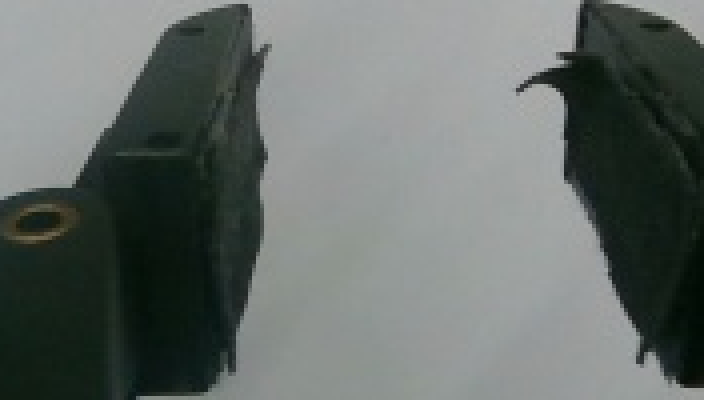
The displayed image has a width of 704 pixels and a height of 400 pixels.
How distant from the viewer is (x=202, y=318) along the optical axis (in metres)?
0.082

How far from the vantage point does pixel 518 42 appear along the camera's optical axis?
0.729 feet

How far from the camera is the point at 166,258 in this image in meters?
0.080

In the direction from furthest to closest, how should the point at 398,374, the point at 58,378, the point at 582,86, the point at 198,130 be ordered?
the point at 398,374
the point at 582,86
the point at 198,130
the point at 58,378

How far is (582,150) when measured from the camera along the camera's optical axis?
0.358 feet

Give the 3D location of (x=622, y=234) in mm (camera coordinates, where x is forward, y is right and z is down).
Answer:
(96, 29, 4)

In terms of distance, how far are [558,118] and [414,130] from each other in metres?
0.037

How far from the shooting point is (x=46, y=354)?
6.2 cm

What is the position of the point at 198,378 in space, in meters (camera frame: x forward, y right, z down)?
(0.084, -0.014, 0.016)

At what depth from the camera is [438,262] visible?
0.197 m

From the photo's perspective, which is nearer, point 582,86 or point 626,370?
point 582,86

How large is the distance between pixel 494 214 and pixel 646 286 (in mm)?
113

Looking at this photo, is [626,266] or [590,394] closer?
[626,266]

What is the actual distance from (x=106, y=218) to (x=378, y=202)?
12.9 centimetres

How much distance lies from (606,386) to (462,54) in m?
0.086

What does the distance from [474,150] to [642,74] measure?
0.117m

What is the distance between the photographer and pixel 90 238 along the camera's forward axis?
0.237 feet

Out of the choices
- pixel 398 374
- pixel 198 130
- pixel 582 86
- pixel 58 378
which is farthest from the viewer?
pixel 398 374

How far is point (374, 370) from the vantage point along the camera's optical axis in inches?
7.34

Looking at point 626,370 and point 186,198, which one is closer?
point 186,198

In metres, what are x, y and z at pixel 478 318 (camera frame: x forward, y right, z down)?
(0.193, 0.027, 0.025)

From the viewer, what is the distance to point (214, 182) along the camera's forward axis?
0.266 feet

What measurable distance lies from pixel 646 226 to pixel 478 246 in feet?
0.361
